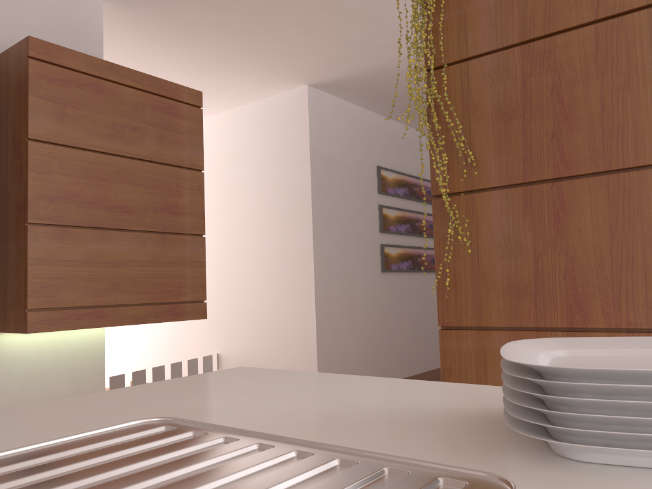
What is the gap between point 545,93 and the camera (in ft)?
5.07

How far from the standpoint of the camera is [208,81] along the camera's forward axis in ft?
13.8

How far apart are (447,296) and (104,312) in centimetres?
154

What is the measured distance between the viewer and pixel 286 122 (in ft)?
14.6

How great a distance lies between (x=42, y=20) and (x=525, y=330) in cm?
260

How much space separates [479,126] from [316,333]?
2774mm

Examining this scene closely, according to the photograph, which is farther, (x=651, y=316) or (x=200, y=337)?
(x=200, y=337)

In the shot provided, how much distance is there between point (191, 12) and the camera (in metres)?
3.15

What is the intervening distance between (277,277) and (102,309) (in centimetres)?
208

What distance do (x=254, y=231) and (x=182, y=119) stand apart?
1.82m

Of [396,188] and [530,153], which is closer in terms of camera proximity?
[530,153]

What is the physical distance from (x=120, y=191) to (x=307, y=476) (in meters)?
2.37

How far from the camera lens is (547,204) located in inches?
60.3

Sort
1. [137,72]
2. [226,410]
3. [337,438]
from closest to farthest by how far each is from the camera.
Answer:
1. [337,438]
2. [226,410]
3. [137,72]

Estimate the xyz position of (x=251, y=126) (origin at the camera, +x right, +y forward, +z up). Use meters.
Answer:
(-0.62, 4.69, 0.98)

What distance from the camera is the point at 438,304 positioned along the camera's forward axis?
172 centimetres

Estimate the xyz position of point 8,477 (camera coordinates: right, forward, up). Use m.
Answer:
(-0.24, 0.43, -0.18)

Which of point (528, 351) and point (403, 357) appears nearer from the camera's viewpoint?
point (528, 351)

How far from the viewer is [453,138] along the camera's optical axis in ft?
5.60

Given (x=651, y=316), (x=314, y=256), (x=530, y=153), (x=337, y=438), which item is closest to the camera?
(x=337, y=438)

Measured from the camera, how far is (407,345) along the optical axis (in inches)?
205

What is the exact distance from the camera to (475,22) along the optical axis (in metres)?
1.68

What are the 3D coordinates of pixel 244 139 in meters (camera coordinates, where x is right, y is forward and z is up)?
(-0.69, 4.74, 0.88)
